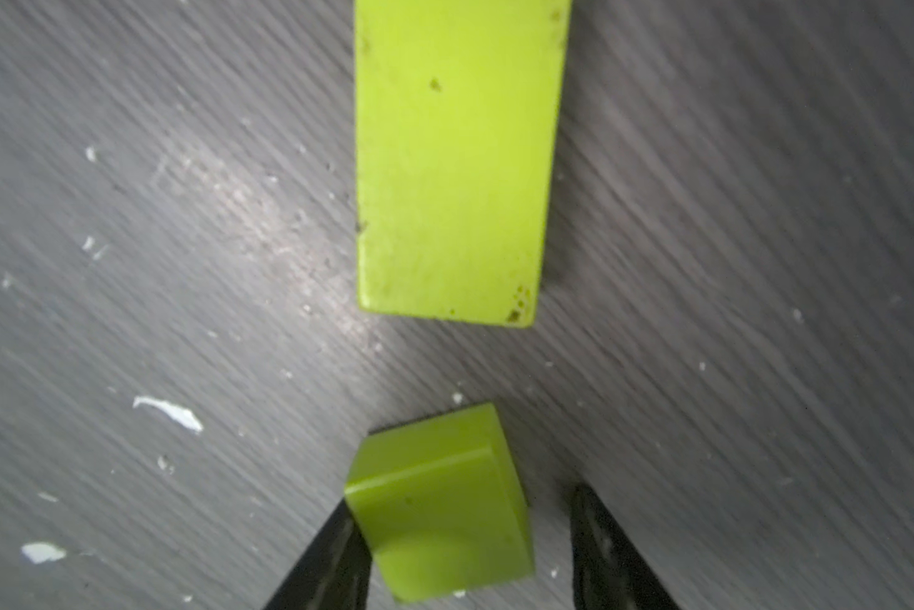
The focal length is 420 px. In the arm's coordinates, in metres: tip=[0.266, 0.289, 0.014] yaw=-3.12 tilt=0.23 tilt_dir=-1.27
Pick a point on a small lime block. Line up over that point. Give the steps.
Small lime block: pixel (441, 509)
Spot straight below the gripper: (483, 503)
Offset right in the image ≈ -0.007 m
Offset up in the image ≈ 0.011 m
Image right, in the arm's axes = (cos(yaw), sin(yaw)) = (cos(-3.12), sin(-3.12)) = (-1.000, -0.022)
Image up, in the arm's axes = (-sin(yaw), cos(yaw)) = (0.022, -1.000)
Move = offset right × image right + offset up × image up = -0.007 × (-1.000, -0.022) + 0.011 × (0.022, -1.000) = (0.007, -0.011) m
Target = tip + move = (0.266, 0.289) + (0.007, -0.011) = (0.273, 0.278) m
Distance to move = √(0.007² + (-0.011)²) = 0.013 m
Lined up to begin with (within 0.02 m)? 0.013 < 0.02, so yes
